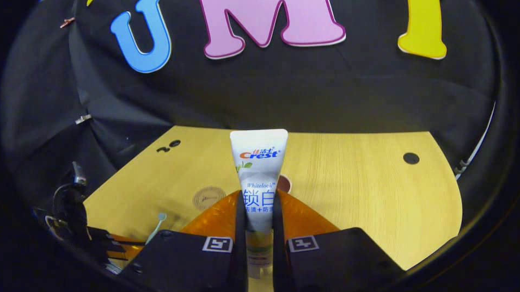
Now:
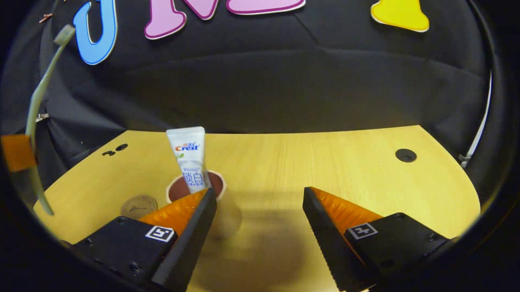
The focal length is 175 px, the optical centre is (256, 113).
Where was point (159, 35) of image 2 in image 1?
[219, 55]
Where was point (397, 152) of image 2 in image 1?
[405, 155]
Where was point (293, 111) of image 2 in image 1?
[328, 118]
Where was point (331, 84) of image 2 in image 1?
[359, 100]
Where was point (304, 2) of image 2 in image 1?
[344, 36]
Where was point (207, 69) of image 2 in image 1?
[262, 85]
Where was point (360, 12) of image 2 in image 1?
[388, 44]
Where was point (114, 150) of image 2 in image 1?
[168, 146]
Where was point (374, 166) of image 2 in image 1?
[383, 165]
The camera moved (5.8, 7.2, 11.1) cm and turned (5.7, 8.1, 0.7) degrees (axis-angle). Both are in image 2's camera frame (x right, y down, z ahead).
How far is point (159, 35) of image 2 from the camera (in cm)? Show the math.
In image 1: (219, 55)
Lens distortion: too large to triangulate
Estimated depth ~ 32.4 cm
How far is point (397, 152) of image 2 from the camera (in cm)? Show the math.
In image 1: (405, 155)
Lens distortion: too large to triangulate
Estimated depth ~ 26.7 cm
